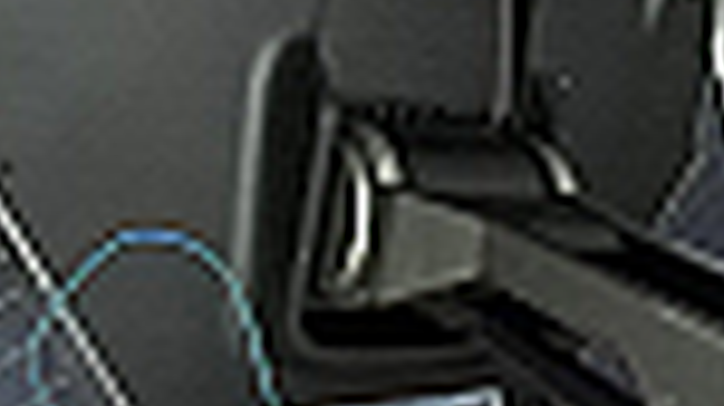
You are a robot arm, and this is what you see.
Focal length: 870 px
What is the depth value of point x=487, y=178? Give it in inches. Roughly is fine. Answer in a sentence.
Looking through the camera, point x=487, y=178 is about 23 in away.
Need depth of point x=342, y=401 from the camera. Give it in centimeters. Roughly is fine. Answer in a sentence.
Relative to the camera, point x=342, y=401 sits at a depth of 66 cm.
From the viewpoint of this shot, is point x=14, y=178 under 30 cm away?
No
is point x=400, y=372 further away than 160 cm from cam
No
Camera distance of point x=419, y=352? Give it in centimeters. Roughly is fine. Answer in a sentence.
From where the picture was taken, point x=419, y=352 is about 66 cm away.
